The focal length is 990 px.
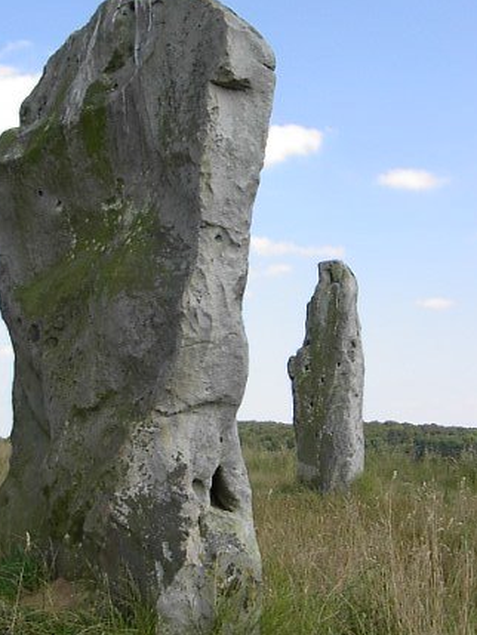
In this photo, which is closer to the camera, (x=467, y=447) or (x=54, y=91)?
(x=54, y=91)

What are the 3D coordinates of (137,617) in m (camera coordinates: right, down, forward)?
(-0.41, 1.23, 4.05)

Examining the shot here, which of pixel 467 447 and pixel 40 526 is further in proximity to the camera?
pixel 467 447

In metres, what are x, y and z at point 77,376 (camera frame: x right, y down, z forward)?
(-0.78, 0.29, 4.82)

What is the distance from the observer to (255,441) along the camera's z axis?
20.9m

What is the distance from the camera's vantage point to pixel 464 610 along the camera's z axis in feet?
14.8

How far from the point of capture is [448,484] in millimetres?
11845

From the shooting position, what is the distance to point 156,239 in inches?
179

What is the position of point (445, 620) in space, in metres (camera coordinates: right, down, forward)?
(0.94, 1.38, 4.55)

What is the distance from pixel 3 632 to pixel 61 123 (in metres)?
2.66

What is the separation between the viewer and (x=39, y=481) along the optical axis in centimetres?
507

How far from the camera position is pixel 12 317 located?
18.2 feet

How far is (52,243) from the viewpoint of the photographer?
535 cm

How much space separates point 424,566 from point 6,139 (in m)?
3.41

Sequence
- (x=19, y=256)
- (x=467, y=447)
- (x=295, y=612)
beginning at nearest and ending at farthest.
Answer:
(x=295, y=612), (x=19, y=256), (x=467, y=447)

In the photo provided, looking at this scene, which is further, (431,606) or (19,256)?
(19,256)

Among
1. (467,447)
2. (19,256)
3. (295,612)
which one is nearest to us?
(295,612)

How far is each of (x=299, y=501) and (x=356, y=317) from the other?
8.51ft

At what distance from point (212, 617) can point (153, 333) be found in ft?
4.09

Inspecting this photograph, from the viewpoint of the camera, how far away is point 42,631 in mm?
3961

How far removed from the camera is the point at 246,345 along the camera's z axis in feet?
14.8

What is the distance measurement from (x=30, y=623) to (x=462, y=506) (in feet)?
14.9

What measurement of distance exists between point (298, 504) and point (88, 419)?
4885mm
